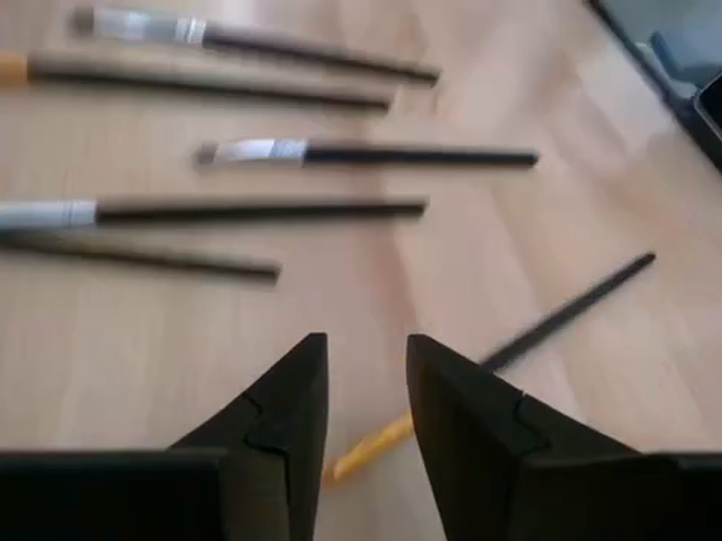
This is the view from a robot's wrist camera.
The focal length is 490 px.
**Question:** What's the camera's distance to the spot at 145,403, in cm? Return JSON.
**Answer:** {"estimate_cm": 10.7}

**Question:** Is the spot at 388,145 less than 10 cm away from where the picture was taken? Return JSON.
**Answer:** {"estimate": false}

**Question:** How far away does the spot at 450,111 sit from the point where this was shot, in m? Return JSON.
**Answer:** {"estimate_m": 0.220}

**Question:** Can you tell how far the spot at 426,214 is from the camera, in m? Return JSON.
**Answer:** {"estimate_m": 0.175}

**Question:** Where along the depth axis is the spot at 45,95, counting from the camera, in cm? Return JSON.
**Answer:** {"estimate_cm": 15.1}

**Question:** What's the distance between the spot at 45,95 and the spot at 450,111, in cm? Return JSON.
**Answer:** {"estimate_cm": 15.8}

